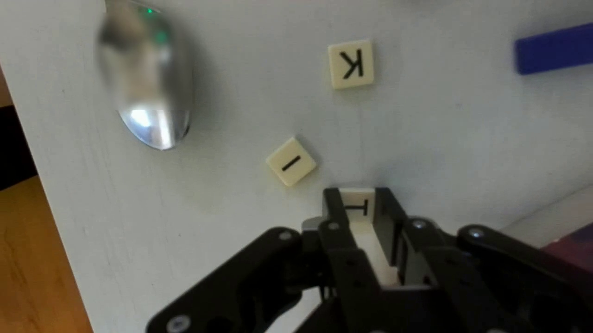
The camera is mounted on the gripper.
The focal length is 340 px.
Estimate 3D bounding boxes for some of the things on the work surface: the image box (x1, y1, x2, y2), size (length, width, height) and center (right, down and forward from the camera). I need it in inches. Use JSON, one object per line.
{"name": "silver metal spoon", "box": [98, 2, 193, 150], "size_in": [2.3, 1.3, 1.0], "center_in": [-2.4, -1.5, 5.7]}

